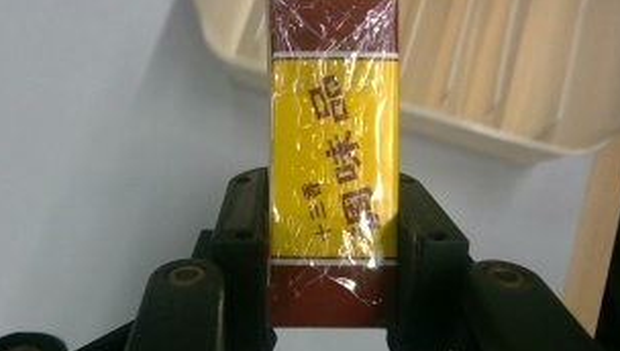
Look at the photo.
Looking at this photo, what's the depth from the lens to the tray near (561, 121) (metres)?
Depth: 0.278 metres.
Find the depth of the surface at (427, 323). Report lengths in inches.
3.1 inches, roughly.
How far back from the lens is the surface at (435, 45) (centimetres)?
Somewhere near 29.9 centimetres.
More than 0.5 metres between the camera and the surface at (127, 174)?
no
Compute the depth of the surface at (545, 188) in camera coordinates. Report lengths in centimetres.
I'd estimate 28.8 centimetres.
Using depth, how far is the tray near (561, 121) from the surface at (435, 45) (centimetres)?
Estimated: 9.0 centimetres.
